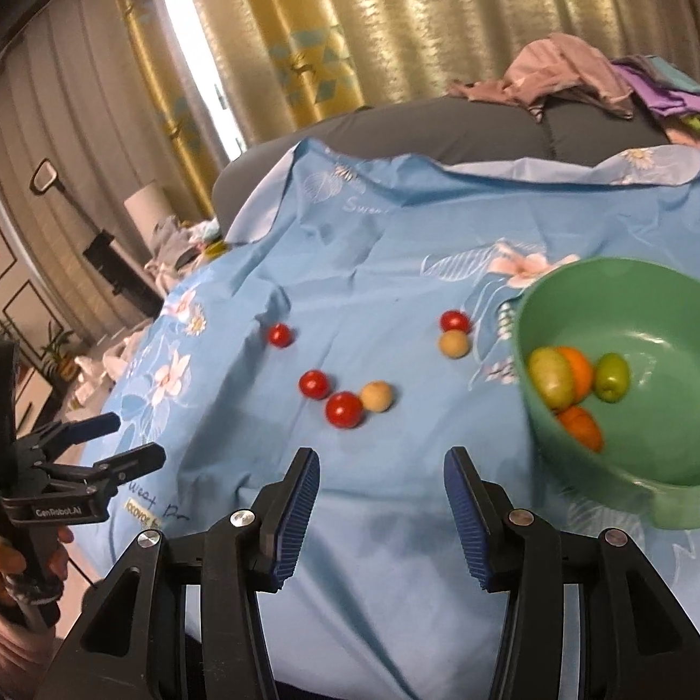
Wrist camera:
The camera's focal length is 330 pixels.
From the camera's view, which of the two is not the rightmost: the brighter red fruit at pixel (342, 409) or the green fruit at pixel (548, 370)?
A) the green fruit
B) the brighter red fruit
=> B)
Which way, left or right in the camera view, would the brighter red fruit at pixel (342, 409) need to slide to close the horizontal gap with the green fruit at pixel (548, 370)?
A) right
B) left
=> A)
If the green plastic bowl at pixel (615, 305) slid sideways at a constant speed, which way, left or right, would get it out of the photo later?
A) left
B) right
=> A)
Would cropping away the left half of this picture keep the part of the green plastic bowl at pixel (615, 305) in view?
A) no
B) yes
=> B)
